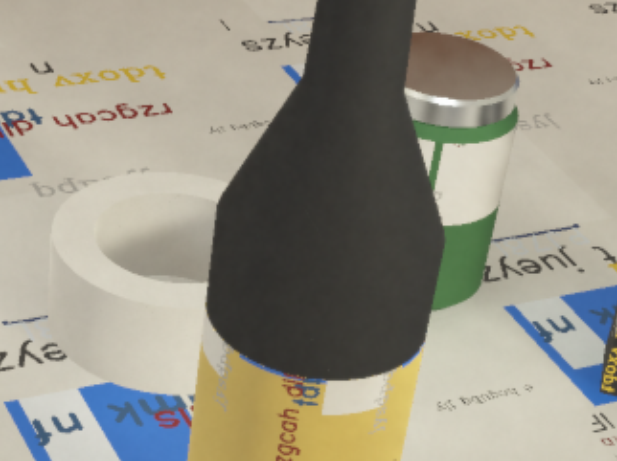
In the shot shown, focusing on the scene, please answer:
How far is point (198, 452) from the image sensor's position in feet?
2.012

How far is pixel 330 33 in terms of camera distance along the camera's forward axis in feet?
1.746

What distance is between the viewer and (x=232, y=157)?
0.978 metres

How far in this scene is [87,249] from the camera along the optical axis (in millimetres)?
797

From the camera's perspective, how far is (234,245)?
56.1 cm

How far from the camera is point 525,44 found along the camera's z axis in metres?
1.147

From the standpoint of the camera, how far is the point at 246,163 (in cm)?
57.0
